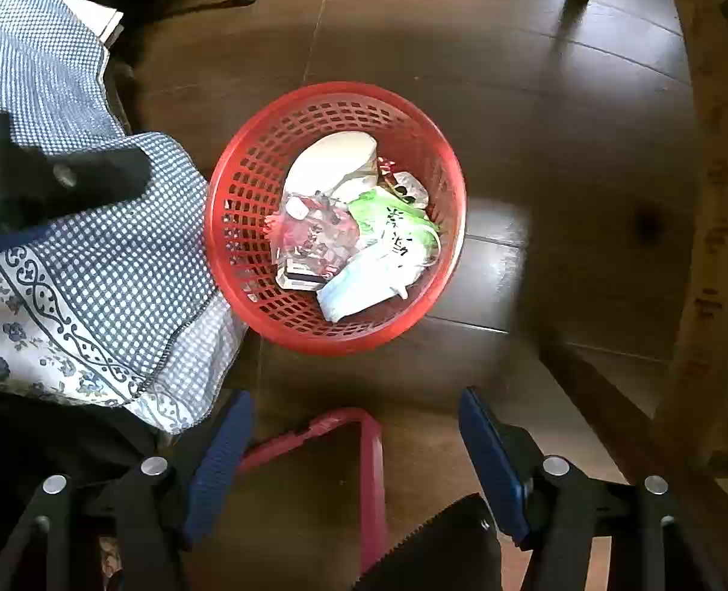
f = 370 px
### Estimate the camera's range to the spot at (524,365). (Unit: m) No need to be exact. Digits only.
0.41

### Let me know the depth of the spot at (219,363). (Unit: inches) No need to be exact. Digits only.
11

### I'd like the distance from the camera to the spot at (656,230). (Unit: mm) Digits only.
359

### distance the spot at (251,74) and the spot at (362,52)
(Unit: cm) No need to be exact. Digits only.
17

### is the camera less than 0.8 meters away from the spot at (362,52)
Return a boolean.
true

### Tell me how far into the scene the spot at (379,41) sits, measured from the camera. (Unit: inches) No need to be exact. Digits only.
16

